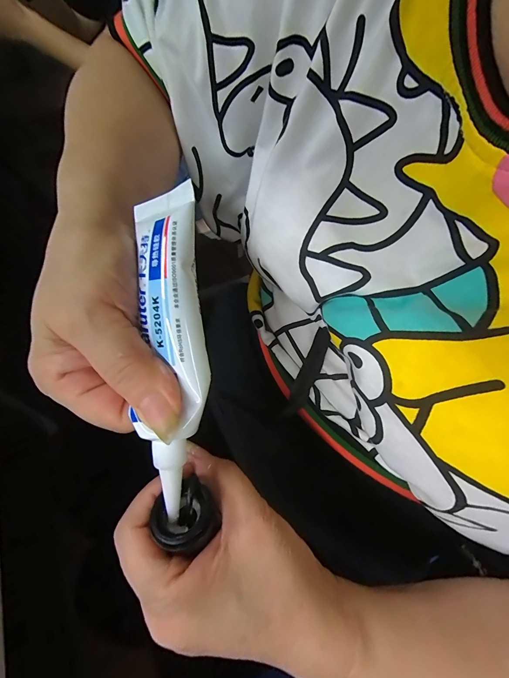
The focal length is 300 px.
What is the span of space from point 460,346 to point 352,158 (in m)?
0.12

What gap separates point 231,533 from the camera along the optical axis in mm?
137

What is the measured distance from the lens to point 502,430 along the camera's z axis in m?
0.12

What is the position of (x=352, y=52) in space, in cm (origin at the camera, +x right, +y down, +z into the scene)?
(5.1, -14.9, 15.5)

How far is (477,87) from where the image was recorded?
121 mm

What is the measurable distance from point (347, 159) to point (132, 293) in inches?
5.69

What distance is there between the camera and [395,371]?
0.483 ft

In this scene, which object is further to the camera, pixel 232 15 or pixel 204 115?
pixel 204 115

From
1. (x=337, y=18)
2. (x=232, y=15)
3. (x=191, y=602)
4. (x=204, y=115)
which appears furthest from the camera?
(x=204, y=115)

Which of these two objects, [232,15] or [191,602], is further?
[232,15]

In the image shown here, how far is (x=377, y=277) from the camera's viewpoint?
170 mm

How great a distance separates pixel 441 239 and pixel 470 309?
40mm

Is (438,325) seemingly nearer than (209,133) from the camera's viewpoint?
Yes

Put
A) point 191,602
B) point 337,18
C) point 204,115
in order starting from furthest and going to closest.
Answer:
point 204,115, point 337,18, point 191,602

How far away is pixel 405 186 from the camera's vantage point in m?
0.16

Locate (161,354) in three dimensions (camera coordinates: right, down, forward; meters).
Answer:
(-0.040, 0.007, 0.130)

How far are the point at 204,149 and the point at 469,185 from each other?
197 mm

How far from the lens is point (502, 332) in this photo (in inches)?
4.80

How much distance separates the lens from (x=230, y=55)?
0.19m

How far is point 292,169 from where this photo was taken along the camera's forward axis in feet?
0.63

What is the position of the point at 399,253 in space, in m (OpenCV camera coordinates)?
(0.082, -0.048, 0.169)

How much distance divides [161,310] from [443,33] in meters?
0.17

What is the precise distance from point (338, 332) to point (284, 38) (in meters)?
0.17
